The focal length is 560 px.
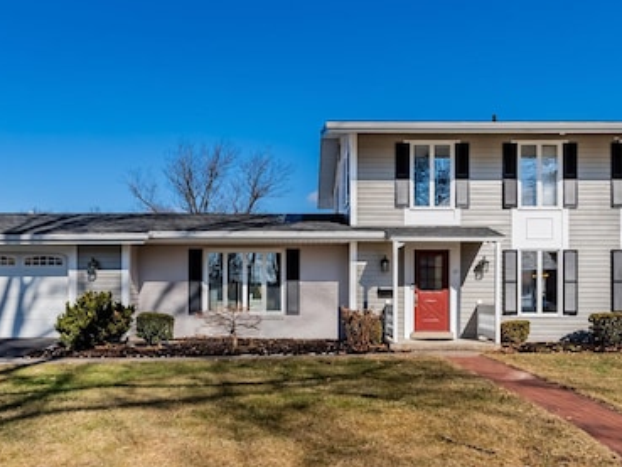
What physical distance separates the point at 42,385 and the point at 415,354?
701cm

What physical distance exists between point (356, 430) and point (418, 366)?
438 centimetres

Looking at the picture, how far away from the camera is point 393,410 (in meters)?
6.66

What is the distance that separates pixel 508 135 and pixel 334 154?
512cm

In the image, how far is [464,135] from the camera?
13906 millimetres

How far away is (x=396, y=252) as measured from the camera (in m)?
12.9

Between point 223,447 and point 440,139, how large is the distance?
10.5m

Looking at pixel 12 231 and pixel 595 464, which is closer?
pixel 595 464

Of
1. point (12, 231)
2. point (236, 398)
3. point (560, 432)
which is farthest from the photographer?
point (12, 231)

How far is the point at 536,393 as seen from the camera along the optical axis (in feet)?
26.1

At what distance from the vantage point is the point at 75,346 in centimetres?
1119

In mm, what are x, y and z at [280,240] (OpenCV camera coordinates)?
(-737, 174, 13223)

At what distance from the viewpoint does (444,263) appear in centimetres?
1374

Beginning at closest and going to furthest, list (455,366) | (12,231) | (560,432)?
(560,432)
(455,366)
(12,231)

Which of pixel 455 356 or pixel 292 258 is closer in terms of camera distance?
pixel 455 356

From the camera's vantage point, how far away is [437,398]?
734cm

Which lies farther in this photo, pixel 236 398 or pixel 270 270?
pixel 270 270

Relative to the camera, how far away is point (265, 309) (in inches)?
540

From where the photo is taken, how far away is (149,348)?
471 inches

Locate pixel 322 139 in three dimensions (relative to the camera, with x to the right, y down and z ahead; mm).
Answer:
(290, -2556, 15547)

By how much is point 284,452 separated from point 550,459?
7.83 feet

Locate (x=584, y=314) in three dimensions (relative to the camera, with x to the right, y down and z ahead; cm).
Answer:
(648, 196, 1376)

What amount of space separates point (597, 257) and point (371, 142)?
19.9ft
